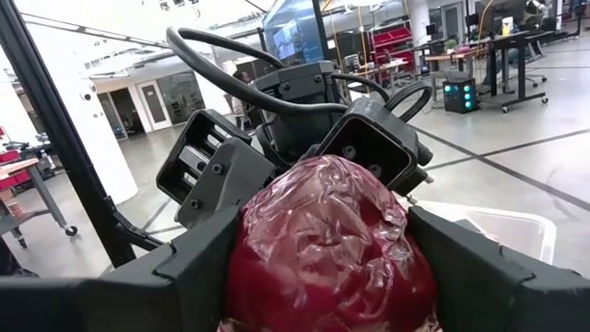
Prompt: Give the depth of point (465, 93) relative to the camera.
(1) 15ft
(2) 8ft
(3) 30ft
Response: 1

Prompt: Where along the depth axis is point (520, 159), counting from the camera?
(1) 4ft
(2) 9ft
(3) 1ft
(4) 2ft
Response: 2

Prompt: How much distance separates the camera from point (442, 112)?
(1) 16ft
(2) 26ft
(3) 68ft
(4) 42ft
Response: 1

Prompt: Estimate the camera's range to point (104, 143).
(1) 20ft
(2) 29ft
(3) 14ft
Response: 3

Prompt: How far away does point (539, 171) sit from the point where this was shot?
(1) 4ft
(2) 8ft
Response: 2

Prompt: From where this photo was taken, how far away is point (561, 68)?
(1) 18ft
(2) 33ft
Response: 1

Prompt: If you measured straight from the meat at (328, 249) to point (465, 93) with a ruler, what would you get?
(1) 6ft
(2) 18ft
(3) 11ft
Response: 2

